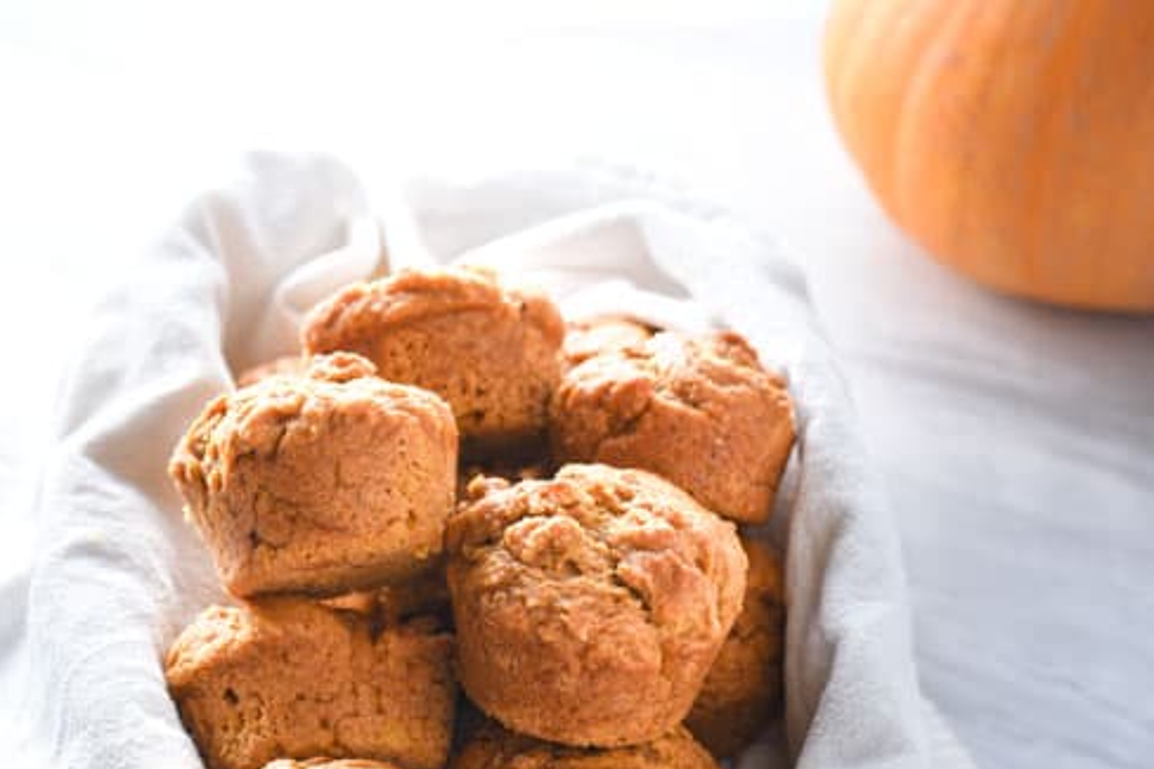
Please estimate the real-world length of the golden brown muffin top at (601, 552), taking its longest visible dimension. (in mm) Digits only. 68
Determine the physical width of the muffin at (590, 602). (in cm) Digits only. 7
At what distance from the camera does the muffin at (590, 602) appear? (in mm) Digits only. 744
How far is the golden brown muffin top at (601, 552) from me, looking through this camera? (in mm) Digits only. 754
